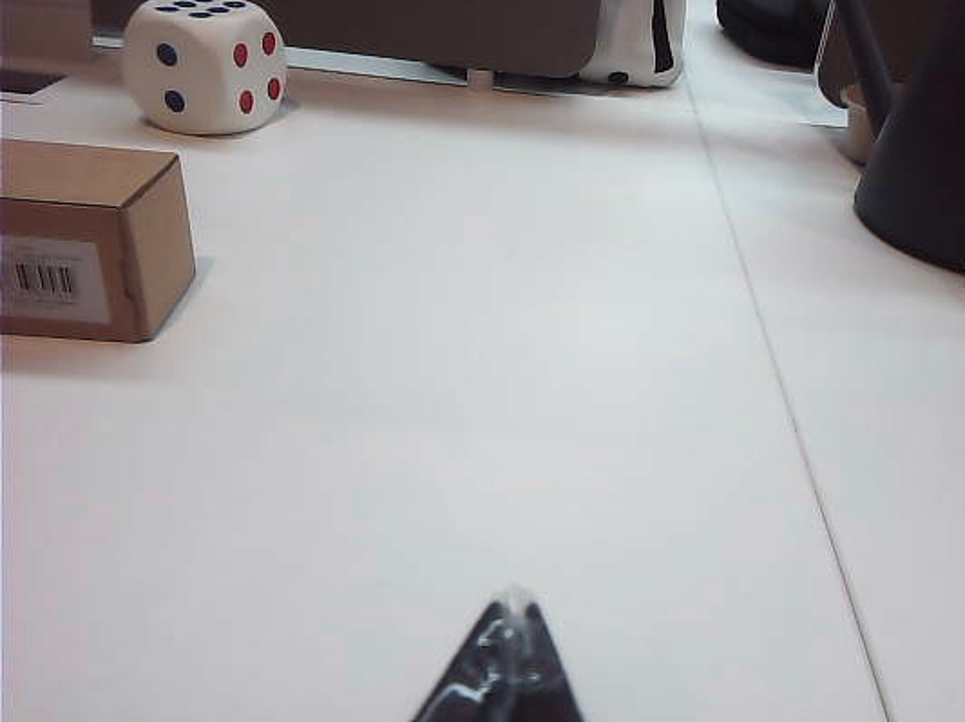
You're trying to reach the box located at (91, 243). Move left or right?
left
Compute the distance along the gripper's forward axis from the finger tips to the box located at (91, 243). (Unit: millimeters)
242 mm
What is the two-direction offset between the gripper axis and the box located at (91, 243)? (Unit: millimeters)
left 208 mm; down 87 mm
